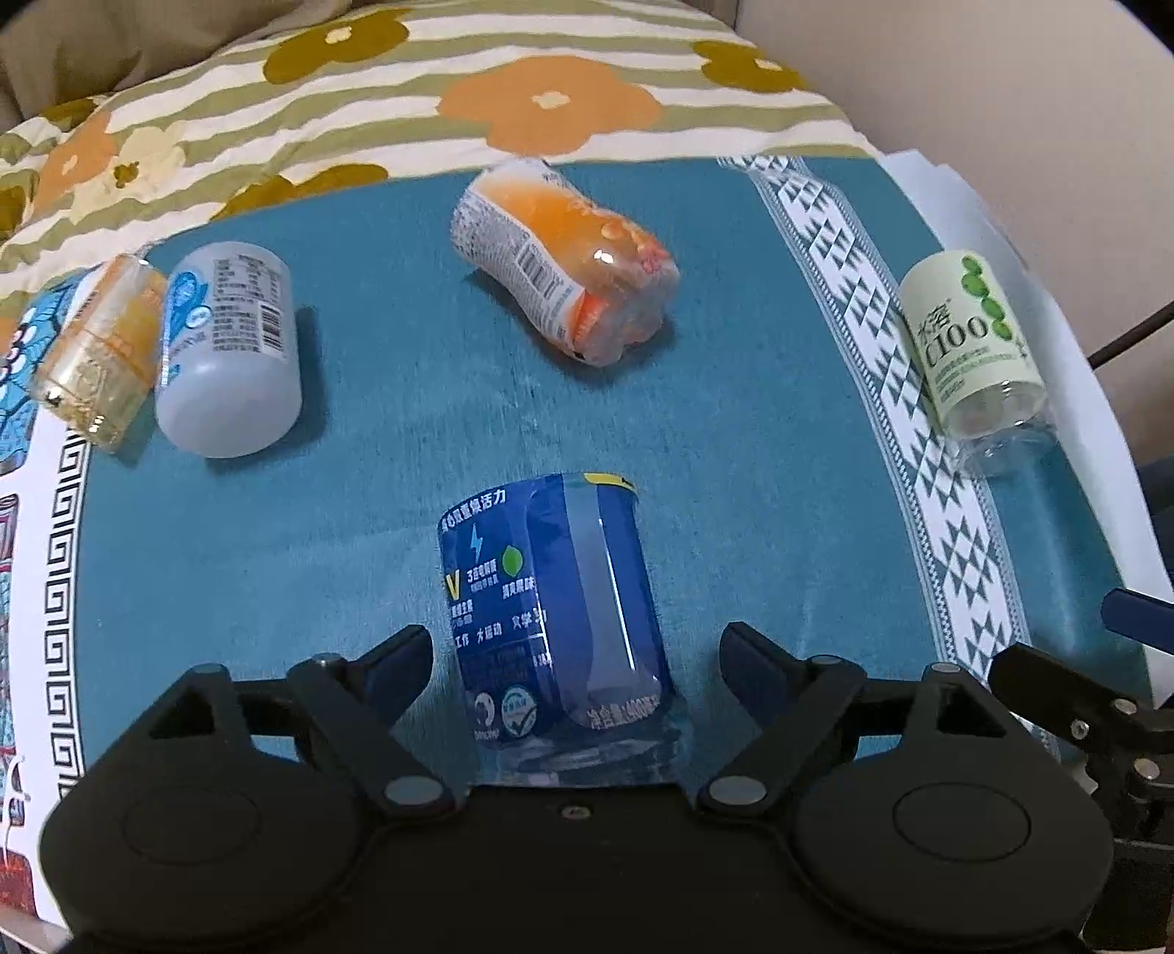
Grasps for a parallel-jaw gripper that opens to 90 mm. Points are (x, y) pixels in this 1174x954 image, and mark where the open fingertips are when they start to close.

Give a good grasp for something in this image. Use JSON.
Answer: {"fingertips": [[517, 357], [688, 274]]}

